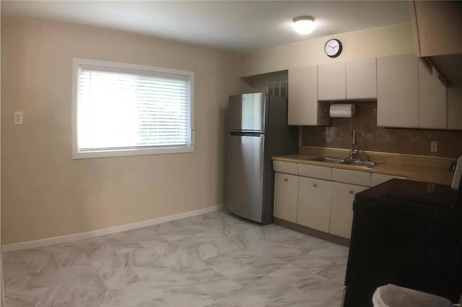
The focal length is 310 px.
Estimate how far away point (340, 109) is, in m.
3.516
